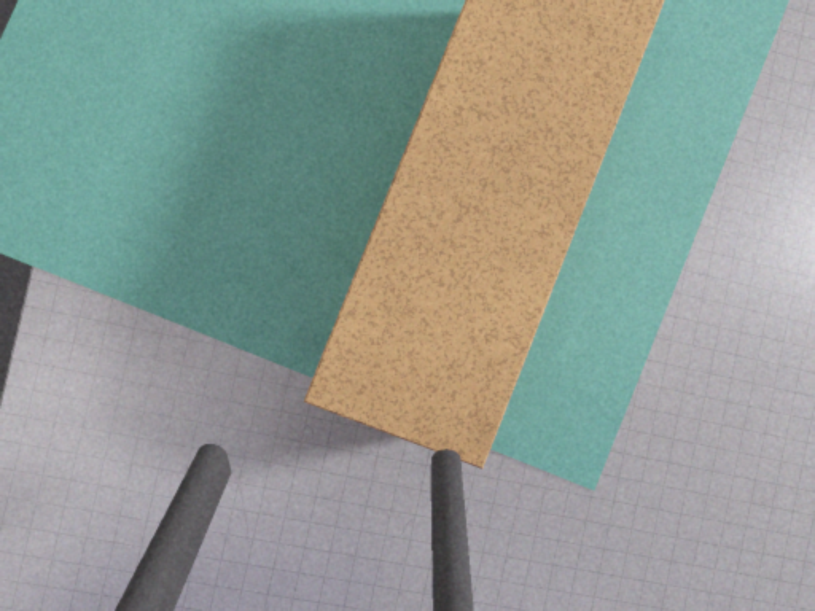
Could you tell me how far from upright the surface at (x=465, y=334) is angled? 90 deg
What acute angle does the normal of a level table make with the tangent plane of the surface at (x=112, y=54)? 90 deg
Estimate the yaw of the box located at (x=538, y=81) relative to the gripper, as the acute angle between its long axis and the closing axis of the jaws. 69 deg
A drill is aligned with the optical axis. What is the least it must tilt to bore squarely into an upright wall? 84 deg
